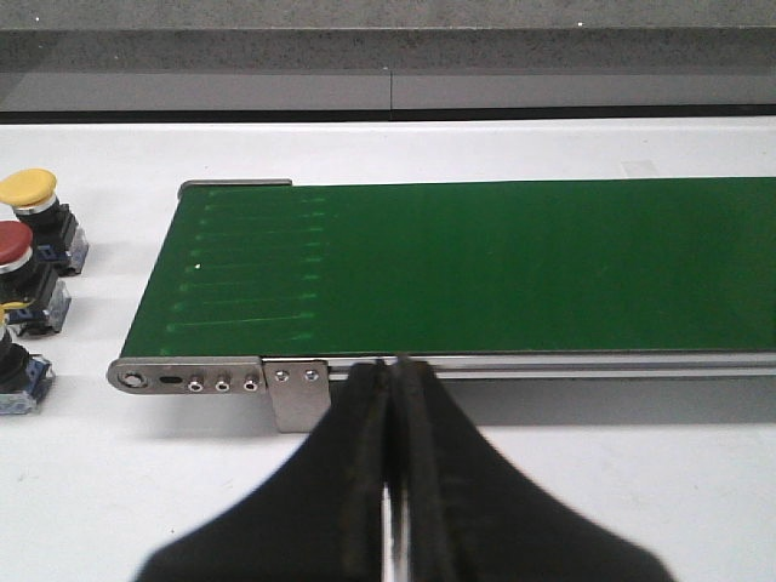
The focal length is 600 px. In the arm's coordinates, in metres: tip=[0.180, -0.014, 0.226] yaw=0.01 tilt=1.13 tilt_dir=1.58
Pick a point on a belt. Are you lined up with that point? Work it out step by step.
Belt: pixel (485, 262)
Where the gripper would land, going straight down: below the picture
Error right in the picture ≈ 0.066 m
Error up in the picture ≈ 0.199 m
Picture right, in the arm's axes = (cos(yaw), sin(yaw)) = (cos(0.01), sin(0.01)) = (1.000, 0.010)
Picture up, in the arm's axes = (-sin(yaw), cos(yaw)) = (-0.010, 1.000)
Move = error right × picture right + error up × picture up = 0.066 × (1.000, 0.010) + 0.199 × (-0.010, 1.000) = (0.064, 0.200) m
Goal = tip + move = (0.180, -0.014) + (0.064, 0.200) = (0.244, 0.186) m
Length of the move = √(0.064² + 0.200²) = 0.210 m
Lined up (within 0.02 m)? 0.210 ≥ 0.02, so no
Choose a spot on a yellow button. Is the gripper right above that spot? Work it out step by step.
Yellow button: pixel (32, 207)
Where the gripper would land, going straight down: below the picture
Error right in the picture ≈ -0.233 m
Error up in the picture ≈ 0.253 m
Picture right, in the arm's axes = (cos(yaw), sin(yaw)) = (cos(0.01), sin(0.01)) = (1.000, 0.010)
Picture up, in the arm's axes = (-sin(yaw), cos(yaw)) = (-0.010, 1.000)
Move = error right × picture right + error up × picture up = -0.233 × (1.000, 0.010) + 0.253 × (-0.010, 1.000) = (-0.236, 0.251) m
Goal = tip + move = (0.180, -0.014) + (-0.236, 0.251) = (-0.056, 0.237) m
Length of the move = √((-0.236)² + 0.251²) = 0.345 m
Lined up (within 0.02 m)? 0.345 ≥ 0.02, so no
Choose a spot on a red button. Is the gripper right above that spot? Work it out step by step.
Red button: pixel (22, 273)
Where the gripper would land, going straight down: below the picture
Error right in the picture ≈ -0.224 m
Error up in the picture ≈ 0.204 m
Picture right, in the arm's axes = (cos(yaw), sin(yaw)) = (cos(0.01), sin(0.01)) = (1.000, 0.010)
Picture up, in the arm's axes = (-sin(yaw), cos(yaw)) = (-0.010, 1.000)
Move = error right × picture right + error up × picture up = -0.224 × (1.000, 0.010) + 0.204 × (-0.010, 1.000) = (-0.226, 0.202) m
Goal = tip + move = (0.180, -0.014) + (-0.226, 0.202) = (-0.046, 0.188) m
Length of the move = √((-0.226)² + 0.202²) = 0.303 m
Lined up (within 0.02 m)? 0.303 ≥ 0.02, so no
